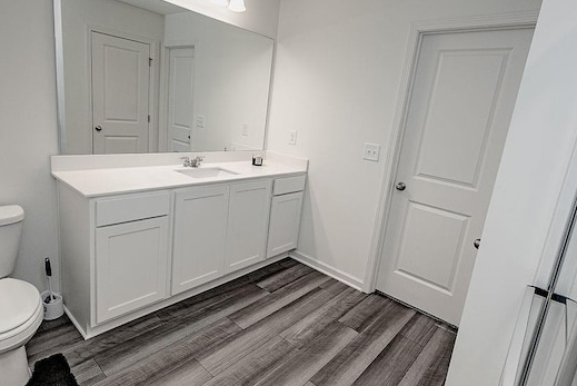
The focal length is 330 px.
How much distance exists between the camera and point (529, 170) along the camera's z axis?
978mm

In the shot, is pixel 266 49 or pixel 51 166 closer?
pixel 51 166

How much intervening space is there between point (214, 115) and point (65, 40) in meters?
1.14

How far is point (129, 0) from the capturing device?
2.03m

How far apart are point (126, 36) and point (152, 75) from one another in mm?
281

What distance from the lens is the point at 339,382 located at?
1818 millimetres

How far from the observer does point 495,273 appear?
106cm

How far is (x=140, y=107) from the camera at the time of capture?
7.39 feet

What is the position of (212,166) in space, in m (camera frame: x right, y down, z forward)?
(-0.63, -0.22, 2.74)

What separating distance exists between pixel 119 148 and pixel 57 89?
49 cm

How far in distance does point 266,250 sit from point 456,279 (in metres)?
1.45

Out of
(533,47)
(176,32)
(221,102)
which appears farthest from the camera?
(221,102)

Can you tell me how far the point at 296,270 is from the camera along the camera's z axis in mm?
2997

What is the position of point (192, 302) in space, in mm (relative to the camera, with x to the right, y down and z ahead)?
(-678, 767, 2372)

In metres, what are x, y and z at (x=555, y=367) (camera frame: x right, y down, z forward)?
(0.43, 0.28, 0.56)

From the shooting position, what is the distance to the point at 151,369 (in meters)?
1.75

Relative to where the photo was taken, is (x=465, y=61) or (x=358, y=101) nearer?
(x=465, y=61)

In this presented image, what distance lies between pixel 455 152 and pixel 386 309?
49.0 inches

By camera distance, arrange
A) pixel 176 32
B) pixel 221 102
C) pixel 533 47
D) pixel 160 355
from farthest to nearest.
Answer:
1. pixel 221 102
2. pixel 176 32
3. pixel 160 355
4. pixel 533 47

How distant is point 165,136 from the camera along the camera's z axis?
2.46 metres

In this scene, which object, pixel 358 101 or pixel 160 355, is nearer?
pixel 160 355

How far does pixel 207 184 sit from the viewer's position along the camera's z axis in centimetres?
217

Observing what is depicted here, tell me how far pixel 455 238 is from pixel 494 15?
1.42m
